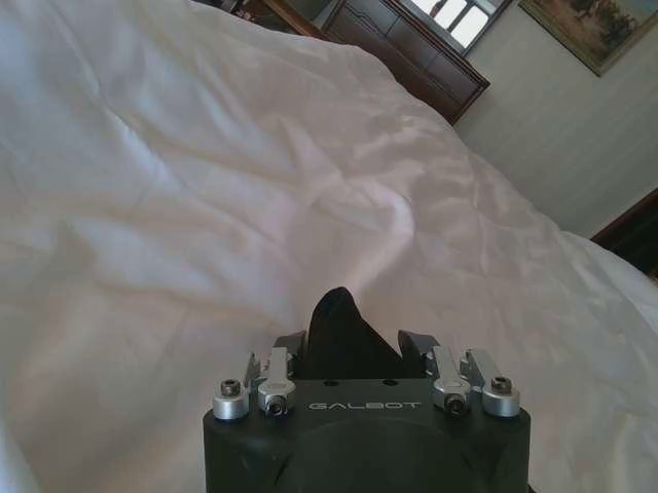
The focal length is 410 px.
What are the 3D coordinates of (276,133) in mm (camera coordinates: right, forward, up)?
(-51, 373, 109)

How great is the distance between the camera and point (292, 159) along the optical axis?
37.0 cm

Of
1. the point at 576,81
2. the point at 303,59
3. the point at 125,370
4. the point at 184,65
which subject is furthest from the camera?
the point at 576,81

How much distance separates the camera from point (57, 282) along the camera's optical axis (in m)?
0.157

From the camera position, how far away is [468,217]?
590mm

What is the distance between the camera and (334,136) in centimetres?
51.0

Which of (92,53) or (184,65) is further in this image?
(184,65)

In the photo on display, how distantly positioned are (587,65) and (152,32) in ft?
11.465

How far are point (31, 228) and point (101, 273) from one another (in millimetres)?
34

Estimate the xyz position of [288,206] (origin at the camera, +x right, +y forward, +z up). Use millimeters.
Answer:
(-30, 287, 32)

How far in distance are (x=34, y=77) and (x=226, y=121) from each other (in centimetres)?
13.5

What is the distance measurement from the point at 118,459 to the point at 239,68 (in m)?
0.355

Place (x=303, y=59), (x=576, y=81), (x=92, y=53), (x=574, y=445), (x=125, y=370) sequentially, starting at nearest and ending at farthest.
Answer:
(x=125, y=370) < (x=92, y=53) < (x=574, y=445) < (x=303, y=59) < (x=576, y=81)

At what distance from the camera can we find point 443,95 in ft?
9.068

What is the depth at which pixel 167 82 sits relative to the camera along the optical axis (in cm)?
27.6

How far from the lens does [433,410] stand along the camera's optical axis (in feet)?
0.410

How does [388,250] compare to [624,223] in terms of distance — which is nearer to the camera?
[388,250]

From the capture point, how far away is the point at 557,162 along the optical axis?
3.210m

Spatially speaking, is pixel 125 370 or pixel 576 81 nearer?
pixel 125 370

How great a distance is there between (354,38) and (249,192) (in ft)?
9.412

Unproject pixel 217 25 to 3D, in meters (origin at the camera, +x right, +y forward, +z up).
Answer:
(-0.123, 0.436, 0.245)

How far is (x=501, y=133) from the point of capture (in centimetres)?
322.2

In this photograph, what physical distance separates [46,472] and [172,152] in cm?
19.2
